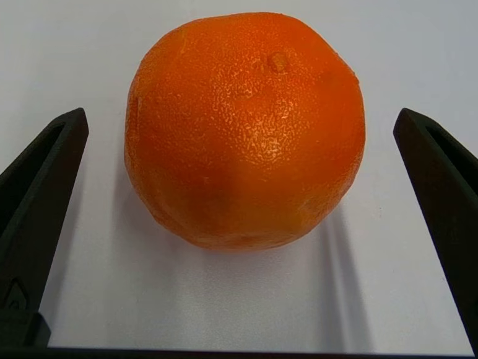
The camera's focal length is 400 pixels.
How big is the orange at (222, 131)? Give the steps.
Real span ≈ 6.9 cm
Endpoints: (125, 131), (365, 131)
Span in the image = 365 - 125 = 240 px
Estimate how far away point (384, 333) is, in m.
0.142
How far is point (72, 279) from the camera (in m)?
0.141
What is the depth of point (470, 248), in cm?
8.9
